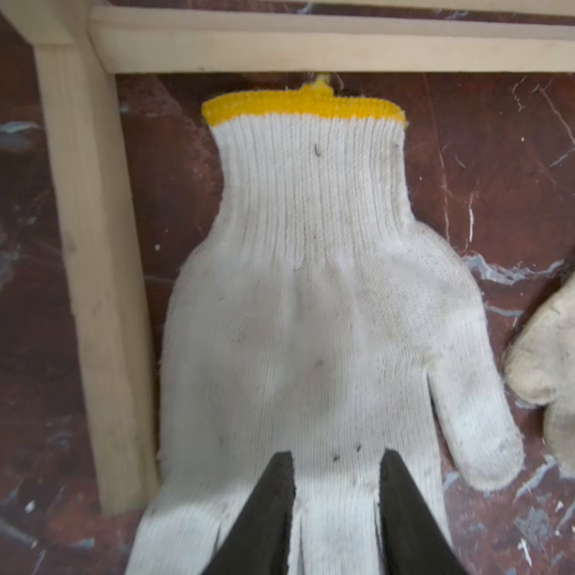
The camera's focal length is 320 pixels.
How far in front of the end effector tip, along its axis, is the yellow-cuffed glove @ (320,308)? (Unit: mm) 41
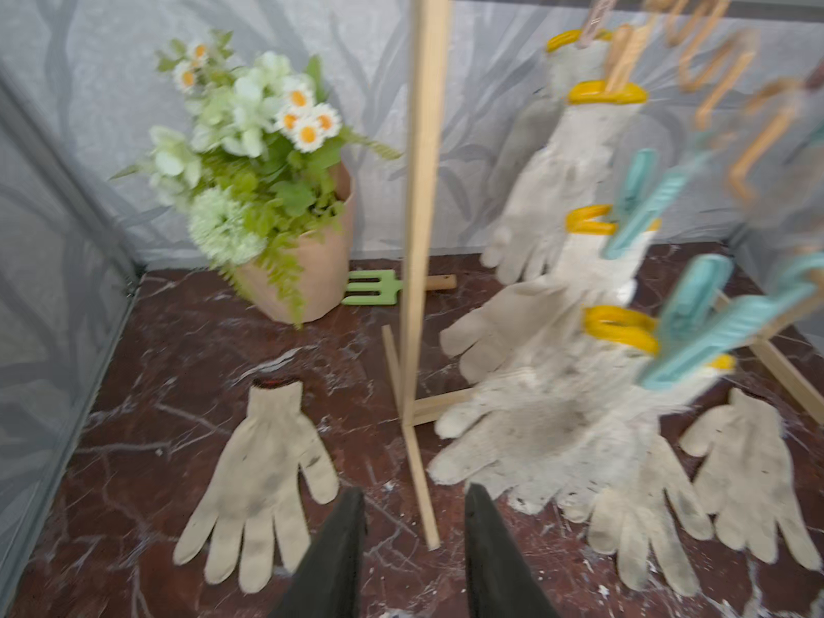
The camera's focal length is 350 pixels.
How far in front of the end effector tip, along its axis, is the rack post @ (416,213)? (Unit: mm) 144
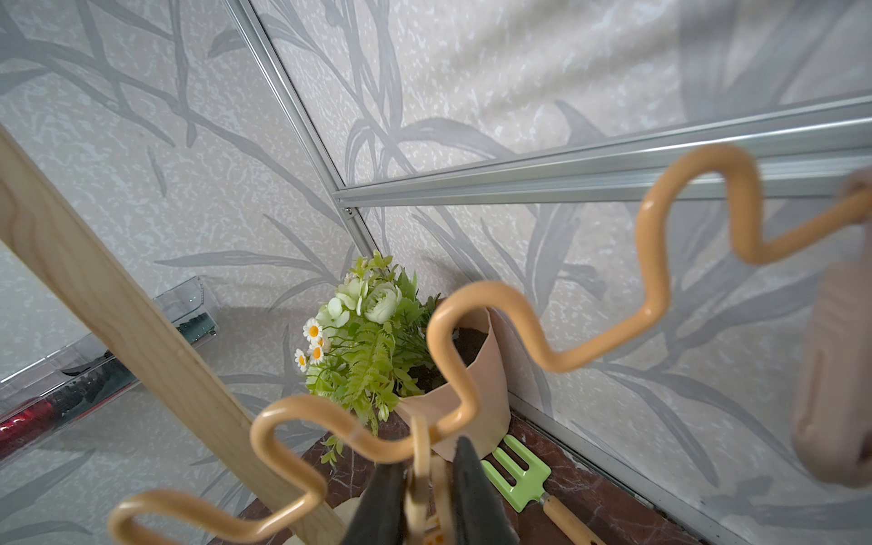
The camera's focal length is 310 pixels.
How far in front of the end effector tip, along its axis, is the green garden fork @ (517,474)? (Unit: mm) 211
